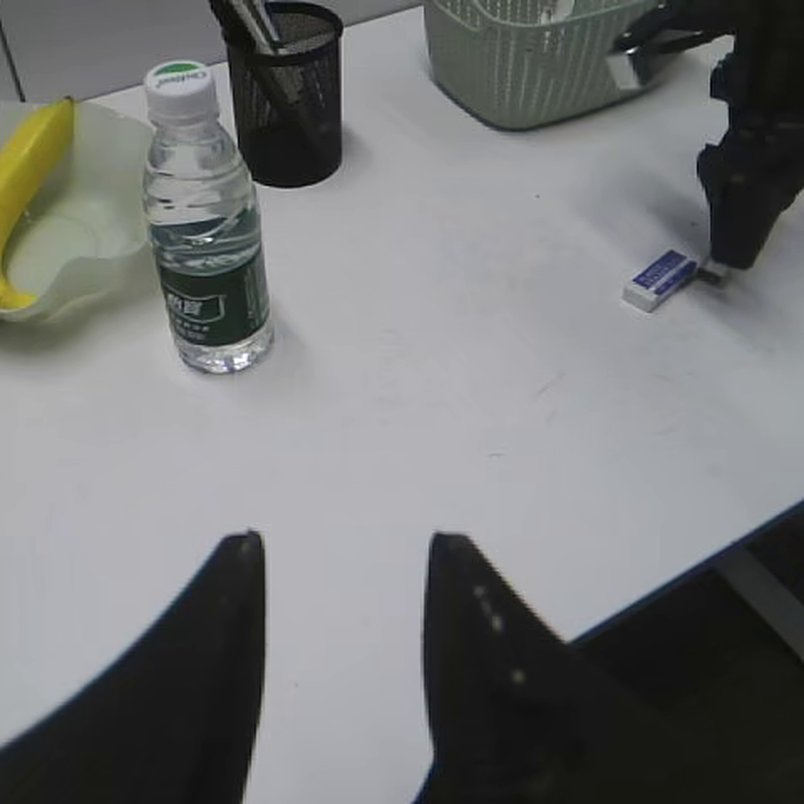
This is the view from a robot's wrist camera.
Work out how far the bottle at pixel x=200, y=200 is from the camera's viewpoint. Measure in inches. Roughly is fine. 16 inches
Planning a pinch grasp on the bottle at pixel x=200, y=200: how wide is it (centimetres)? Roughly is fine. 5 centimetres
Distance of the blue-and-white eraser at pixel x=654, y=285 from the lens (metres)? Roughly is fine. 0.51 metres
